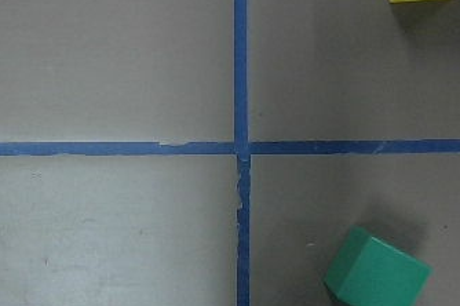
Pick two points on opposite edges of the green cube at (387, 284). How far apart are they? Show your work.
Real span ≈ 6.2 cm
Edges: (336, 255), (415, 300)
Span in the image = √((415 - 336)² + (300 - 255)²) = 91 px
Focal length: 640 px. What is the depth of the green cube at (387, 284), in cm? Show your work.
Distance from the camera = focal length × real span / span in the image = 640 × 6.2 / 91 = 43.6 cm
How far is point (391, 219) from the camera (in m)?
0.48
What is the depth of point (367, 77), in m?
0.48
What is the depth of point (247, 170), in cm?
48.4
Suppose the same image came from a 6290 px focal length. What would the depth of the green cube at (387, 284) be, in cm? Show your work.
Distance from the camera = focal length × real span / span in the image = 6290 × 6.2 / 91 = 428.5 cm
